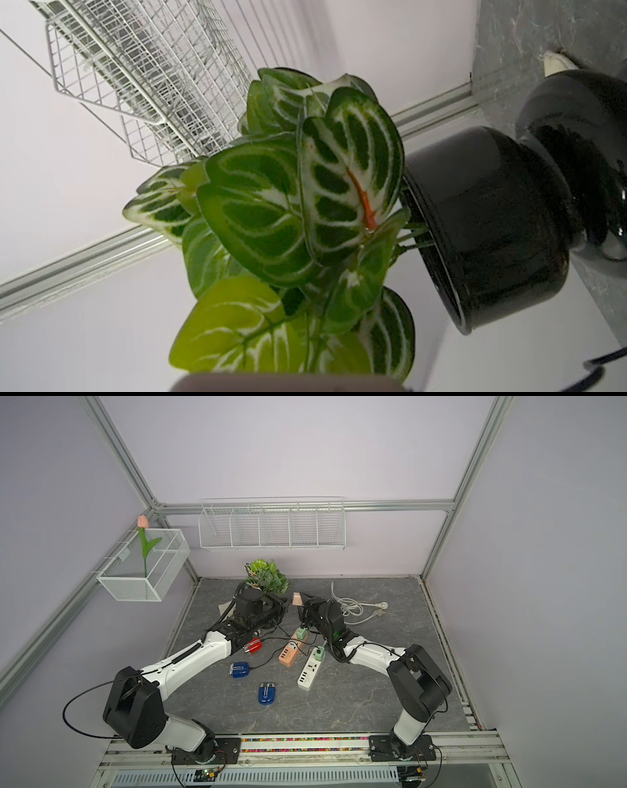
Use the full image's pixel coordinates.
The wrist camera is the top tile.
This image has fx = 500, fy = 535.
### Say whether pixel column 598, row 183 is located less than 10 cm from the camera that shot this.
No.

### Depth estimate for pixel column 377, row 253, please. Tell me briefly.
Maybe 18.3 cm.

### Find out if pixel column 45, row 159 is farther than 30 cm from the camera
Yes.

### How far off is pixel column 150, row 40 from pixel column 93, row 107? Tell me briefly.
They're about 11.7 cm apart.

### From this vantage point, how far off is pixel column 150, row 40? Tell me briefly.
Roughly 45.7 cm.

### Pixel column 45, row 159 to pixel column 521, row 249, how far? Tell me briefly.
Best guess: 53.7 cm.

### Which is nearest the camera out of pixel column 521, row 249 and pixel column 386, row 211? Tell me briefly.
Pixel column 386, row 211, I think.

